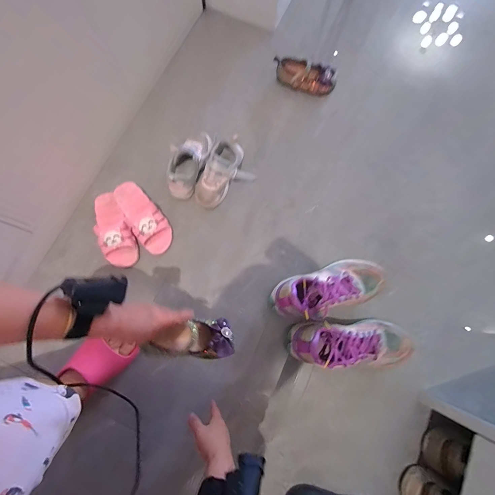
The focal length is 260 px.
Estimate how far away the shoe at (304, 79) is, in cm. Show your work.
Opposite edges: (276, 69), (335, 84)
Physical size across the line of sight ≈ 18.1 cm
Apparent size = √((335 − 276)² + (84 − 69)²) = 61 px
Depth = focal length × physical size / apparent size = 260 × 18.1 / 61 = 77.1 cm
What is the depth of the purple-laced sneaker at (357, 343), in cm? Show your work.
Opposite edges: (287, 347), (411, 342)
Physical size across the line of sight ≈ 27.1 cm
Apparent size = √((411 − 287)² + (347 − 342)²) = 124 px
Depth = focal length × physical size / apparent size = 260 × 27.1 / 124 = 56.8 cm
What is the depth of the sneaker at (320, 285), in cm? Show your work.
Opposite edges: (274, 308), (383, 271)
Physical size across the line of sight ≈ 26.2 cm
Apparent size = √((383 − 274)² + (308 − 271)²) = 115 px
Depth = focal length × physical size / apparent size = 260 × 26.2 / 115 = 59.2 cm
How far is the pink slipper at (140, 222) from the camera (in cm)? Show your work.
Opposite edges: (122, 183), (166, 250)
Physical size across the line of sight ≈ 20.3 cm
Apparent size = √((166 − 122)² + (250 − 183)²) = 80 px
Depth = focal length × physical size / apparent size = 260 × 20.3 / 80 = 66.0 cm
